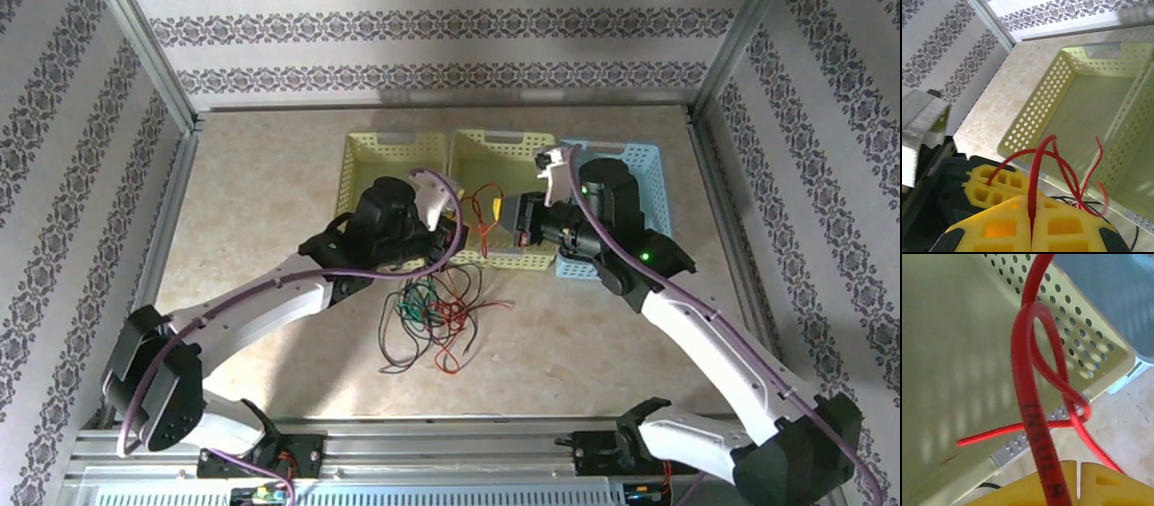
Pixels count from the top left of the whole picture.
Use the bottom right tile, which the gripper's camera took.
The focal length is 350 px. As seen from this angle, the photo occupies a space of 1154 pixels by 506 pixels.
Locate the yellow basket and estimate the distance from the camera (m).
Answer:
(904, 315), 0.351 m

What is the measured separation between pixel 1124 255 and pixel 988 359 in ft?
0.860

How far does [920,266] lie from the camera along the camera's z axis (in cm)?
38.4

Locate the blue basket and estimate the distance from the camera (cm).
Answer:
(1152, 272), 45.7 cm

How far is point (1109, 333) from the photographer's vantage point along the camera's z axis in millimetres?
289

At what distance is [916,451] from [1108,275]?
12.21 inches

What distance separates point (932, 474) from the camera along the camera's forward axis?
0.945 ft

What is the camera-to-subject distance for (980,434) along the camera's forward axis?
28.7cm

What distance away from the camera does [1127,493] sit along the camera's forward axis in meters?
0.073

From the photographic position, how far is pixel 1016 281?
36.1cm

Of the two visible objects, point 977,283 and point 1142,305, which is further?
point 1142,305

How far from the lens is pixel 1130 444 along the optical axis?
0.334 metres

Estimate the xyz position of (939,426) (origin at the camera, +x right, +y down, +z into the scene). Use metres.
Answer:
(-0.072, 0.038, 0.307)

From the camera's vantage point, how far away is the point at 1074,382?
346 mm

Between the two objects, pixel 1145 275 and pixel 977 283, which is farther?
pixel 1145 275

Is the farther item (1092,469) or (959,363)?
(959,363)

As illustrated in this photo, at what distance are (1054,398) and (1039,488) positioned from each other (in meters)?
0.259

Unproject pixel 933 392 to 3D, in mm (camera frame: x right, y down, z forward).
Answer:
(-81, 11, 320)

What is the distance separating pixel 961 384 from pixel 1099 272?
9.33 inches
